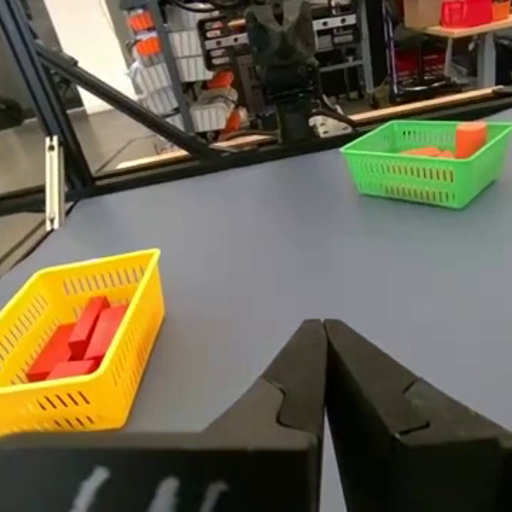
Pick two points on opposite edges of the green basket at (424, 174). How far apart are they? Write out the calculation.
Real size ≈ 15.9 cm
Opposite edges: (347, 162), (502, 166)
Apparent size = sqrt((502 - 347)^2 + (166 - 162)^2) = 155 px
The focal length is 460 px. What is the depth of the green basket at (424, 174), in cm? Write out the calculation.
Depth = focal length * real size / apparent size = 460 * 15.9 / 155 = 47.2 cm
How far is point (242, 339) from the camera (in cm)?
33.9
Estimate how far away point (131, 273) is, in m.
0.379
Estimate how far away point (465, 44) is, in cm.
285.3
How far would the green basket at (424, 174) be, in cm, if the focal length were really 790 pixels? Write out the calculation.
Depth = focal length * real size / apparent size = 790 * 15.9 / 155 = 81.0 cm
